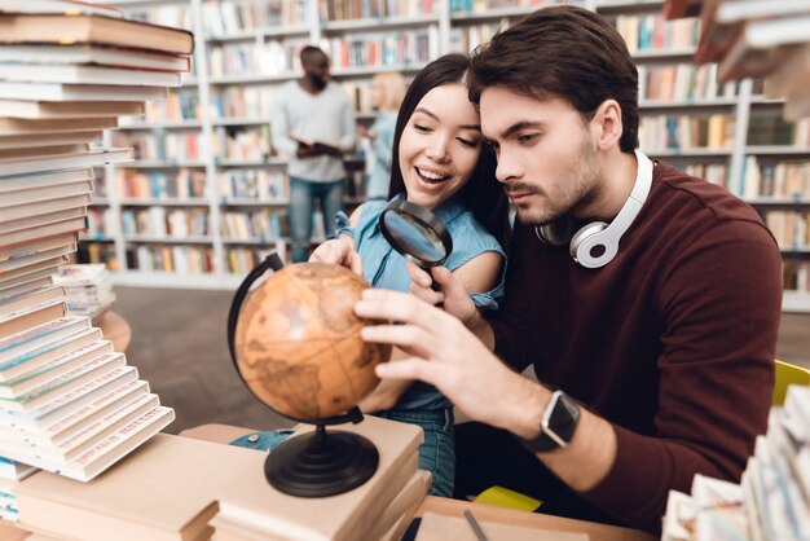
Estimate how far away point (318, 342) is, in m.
0.821
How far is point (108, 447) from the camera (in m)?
1.062
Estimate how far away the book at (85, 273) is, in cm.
237.3
